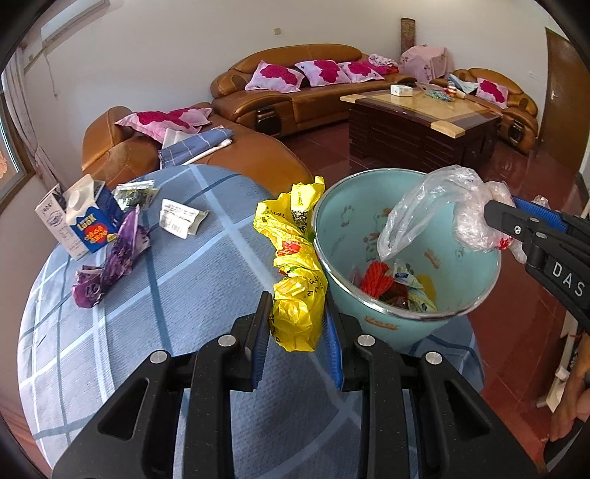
Q: how far apart the white paper packet located at column 181, row 217 and the purple wrapper located at column 114, row 258
Options: 197 mm | 102 mm | 381 mm
A: 102 mm
Q: Which has the lower depth value, the light blue trash bin located at column 475, row 290 or the crumpled yellow plastic bag located at column 295, row 265?
Options: the crumpled yellow plastic bag | the light blue trash bin
A: the crumpled yellow plastic bag
Q: How far does the foil packet located at column 134, row 193 lie from the point of view of this shot?
Options: 539 mm | 320 mm
A: 320 mm
Q: How far is the light blue trash bin located at column 475, row 290 to the crumpled yellow plastic bag located at column 295, row 265?
Options: 224 mm | 138 mm
A: 224 mm
